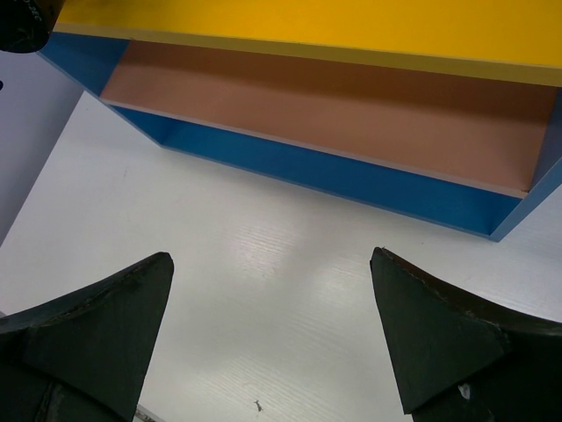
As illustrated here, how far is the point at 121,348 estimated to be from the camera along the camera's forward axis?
103 millimetres

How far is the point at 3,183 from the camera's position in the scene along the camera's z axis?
0.646 meters

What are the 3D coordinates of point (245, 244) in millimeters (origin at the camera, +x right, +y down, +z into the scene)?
(-50, 43, 472)

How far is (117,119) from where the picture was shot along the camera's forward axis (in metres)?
0.634

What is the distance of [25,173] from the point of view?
67.5 cm

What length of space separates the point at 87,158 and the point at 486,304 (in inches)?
27.06

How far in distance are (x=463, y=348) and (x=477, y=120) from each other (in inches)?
10.43

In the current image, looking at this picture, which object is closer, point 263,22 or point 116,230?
point 263,22

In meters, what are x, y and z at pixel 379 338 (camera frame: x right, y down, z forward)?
(0.108, 0.139, 0.384)

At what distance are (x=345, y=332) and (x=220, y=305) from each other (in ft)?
0.541

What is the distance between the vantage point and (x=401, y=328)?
0.367 ft

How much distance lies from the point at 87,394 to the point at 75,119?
0.723 m

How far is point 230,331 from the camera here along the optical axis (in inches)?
17.37

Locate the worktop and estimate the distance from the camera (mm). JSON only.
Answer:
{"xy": [219, 245], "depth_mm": 484}

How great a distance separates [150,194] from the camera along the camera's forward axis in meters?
0.553

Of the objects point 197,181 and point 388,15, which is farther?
point 197,181

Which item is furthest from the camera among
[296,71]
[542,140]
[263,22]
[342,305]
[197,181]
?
[197,181]

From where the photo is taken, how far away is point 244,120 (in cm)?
36.0
